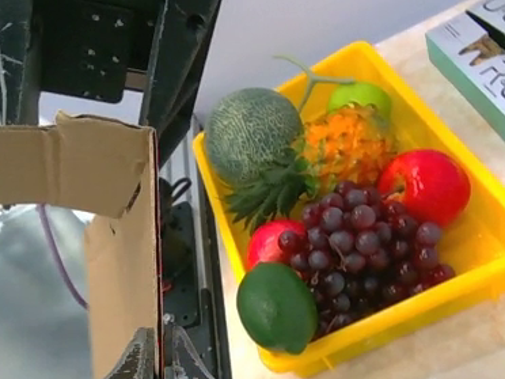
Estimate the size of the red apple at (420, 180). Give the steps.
Physical size ≈ 7.5 cm
Opposite edges: (391, 162), (464, 206)
Apparent size = √((464 - 391)² + (206 - 162)²) = 85 px
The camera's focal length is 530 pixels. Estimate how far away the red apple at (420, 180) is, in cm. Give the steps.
Distance from the camera = focal length · physical size / apparent size = 530 · 7.5 / 85 = 46.8 cm
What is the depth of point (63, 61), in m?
0.242
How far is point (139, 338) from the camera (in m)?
0.132
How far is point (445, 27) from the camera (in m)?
0.617
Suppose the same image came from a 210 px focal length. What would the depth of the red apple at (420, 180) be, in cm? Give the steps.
Distance from the camera = focal length · physical size / apparent size = 210 · 7.5 / 85 = 18.5 cm
